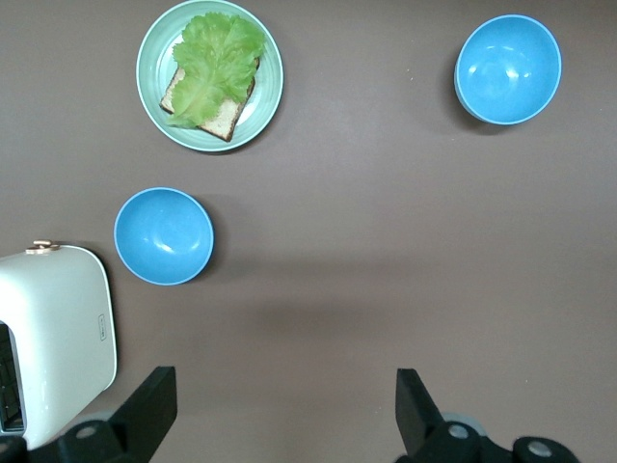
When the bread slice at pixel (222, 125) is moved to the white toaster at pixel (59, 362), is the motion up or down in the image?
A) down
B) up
A)
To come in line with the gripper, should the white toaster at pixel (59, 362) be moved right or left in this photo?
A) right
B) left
A)
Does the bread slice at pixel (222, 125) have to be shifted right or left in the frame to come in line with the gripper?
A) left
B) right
B)
